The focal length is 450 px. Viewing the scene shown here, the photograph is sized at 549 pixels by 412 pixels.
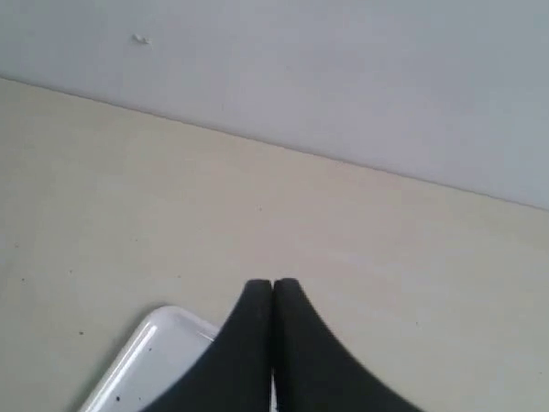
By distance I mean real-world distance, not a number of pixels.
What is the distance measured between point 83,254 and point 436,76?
16.15 inches

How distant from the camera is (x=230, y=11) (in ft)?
1.427

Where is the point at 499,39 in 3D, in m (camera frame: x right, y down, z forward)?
(0.171, -0.126, 0.344)

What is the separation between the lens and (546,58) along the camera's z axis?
0.342 meters

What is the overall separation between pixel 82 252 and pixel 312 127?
0.299 meters

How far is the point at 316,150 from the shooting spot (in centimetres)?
55.9

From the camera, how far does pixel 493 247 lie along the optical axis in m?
0.476

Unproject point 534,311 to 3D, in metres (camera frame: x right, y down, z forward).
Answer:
(0.245, 0.099, 0.438)

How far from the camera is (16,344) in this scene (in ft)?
1.508

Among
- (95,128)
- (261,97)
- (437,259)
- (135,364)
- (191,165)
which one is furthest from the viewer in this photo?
(95,128)

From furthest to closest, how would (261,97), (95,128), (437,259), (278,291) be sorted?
1. (95,128)
2. (261,97)
3. (437,259)
4. (278,291)

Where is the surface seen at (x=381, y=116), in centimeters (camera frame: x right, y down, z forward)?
(11.2, -9.3, 47.0)

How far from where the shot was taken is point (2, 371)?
446 millimetres

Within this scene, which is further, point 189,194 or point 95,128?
point 95,128

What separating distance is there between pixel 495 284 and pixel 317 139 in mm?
244

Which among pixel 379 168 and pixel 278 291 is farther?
pixel 379 168

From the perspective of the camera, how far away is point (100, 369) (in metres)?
0.439

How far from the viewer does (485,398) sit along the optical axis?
1.320 ft

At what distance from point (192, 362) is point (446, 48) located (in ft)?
1.173

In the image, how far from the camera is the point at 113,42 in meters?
0.537

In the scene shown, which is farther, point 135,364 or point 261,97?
point 261,97

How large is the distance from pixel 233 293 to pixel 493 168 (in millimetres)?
295

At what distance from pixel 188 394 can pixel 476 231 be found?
47.5 cm
